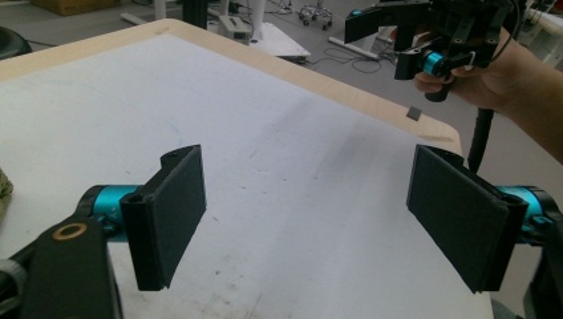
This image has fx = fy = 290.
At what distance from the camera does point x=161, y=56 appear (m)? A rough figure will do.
0.42
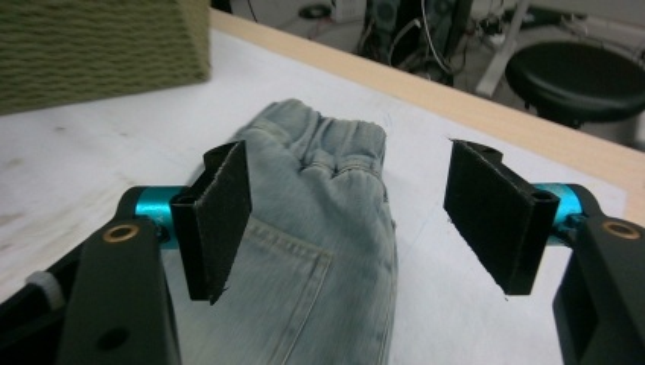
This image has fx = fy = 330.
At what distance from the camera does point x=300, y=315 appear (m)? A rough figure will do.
0.19
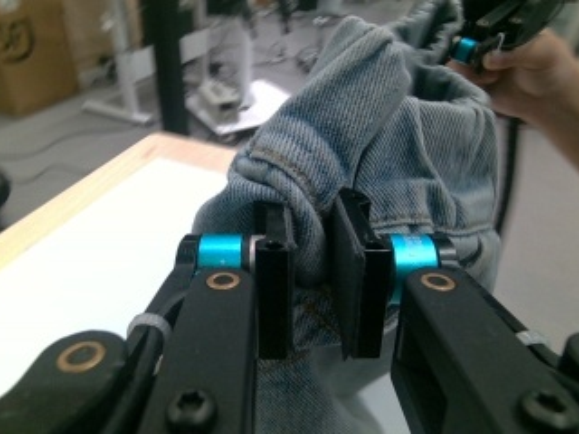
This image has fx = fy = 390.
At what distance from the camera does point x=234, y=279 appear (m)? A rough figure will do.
0.07
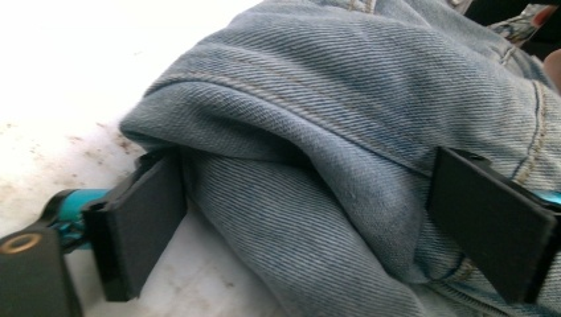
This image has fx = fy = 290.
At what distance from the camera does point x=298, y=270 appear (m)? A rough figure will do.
0.08
